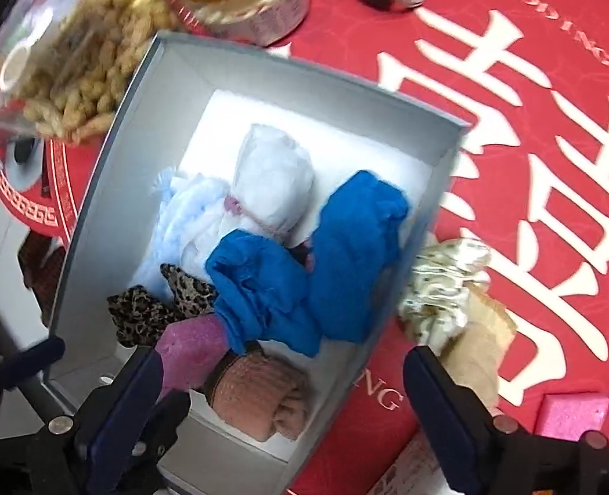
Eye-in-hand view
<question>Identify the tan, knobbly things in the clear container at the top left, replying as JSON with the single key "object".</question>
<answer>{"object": "peanuts in their shells"}</answer>
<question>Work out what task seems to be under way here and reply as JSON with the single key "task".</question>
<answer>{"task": "collecting small fabric items into a grey box"}</answer>
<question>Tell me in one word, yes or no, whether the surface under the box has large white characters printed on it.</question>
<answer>Yes</answer>
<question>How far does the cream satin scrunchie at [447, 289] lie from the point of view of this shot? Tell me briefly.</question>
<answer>Depth: 20.5 centimetres.</answer>
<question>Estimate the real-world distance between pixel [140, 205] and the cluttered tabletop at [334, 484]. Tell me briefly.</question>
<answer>About 29.4 centimetres, straight-line.</answer>
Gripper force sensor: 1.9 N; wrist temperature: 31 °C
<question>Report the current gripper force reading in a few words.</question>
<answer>1.9 N</answer>
